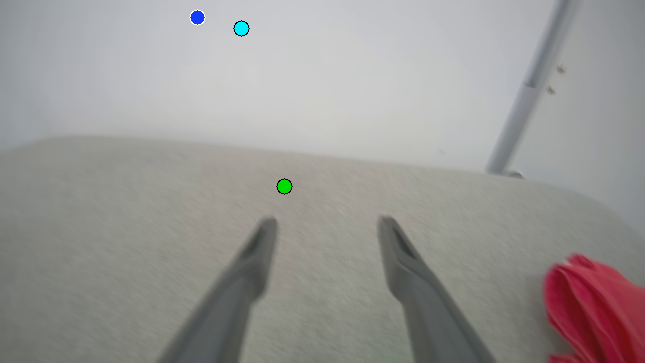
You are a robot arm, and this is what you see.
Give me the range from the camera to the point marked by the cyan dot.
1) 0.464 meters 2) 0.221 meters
1) 0.464 meters
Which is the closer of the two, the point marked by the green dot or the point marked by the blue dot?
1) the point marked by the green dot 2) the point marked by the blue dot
1) the point marked by the green dot
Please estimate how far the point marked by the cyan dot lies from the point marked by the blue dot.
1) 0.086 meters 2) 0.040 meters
1) 0.086 meters
